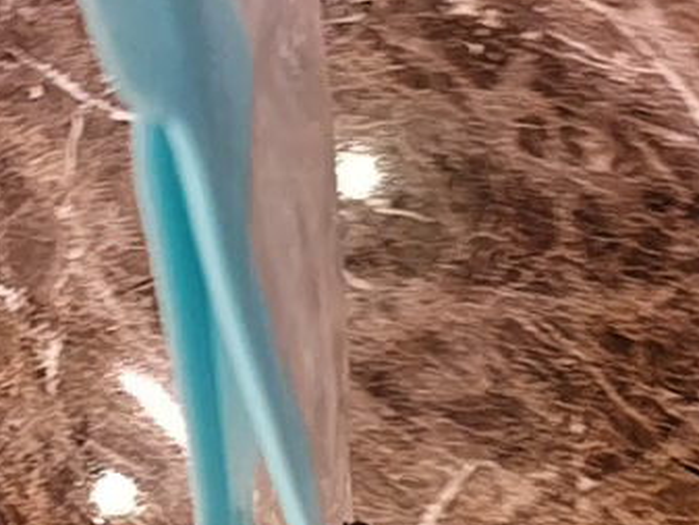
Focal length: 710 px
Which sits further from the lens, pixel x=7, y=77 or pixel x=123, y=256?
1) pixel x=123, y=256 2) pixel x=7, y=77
2
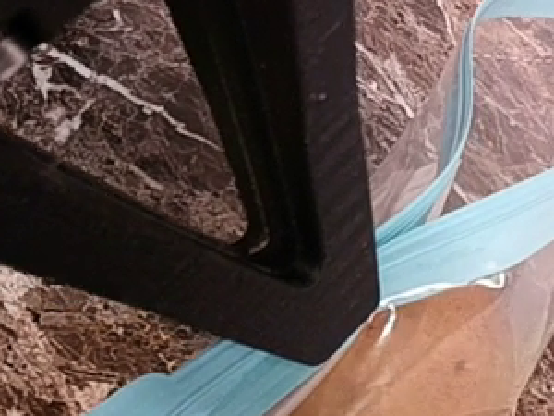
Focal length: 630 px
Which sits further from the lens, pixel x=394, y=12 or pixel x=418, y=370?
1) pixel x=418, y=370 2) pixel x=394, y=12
2
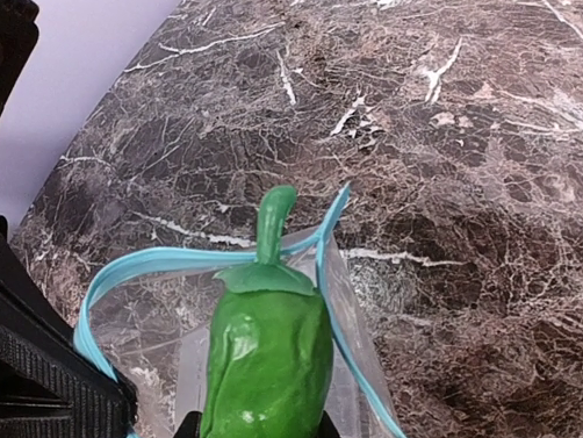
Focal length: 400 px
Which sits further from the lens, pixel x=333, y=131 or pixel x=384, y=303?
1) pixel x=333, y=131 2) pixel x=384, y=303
1
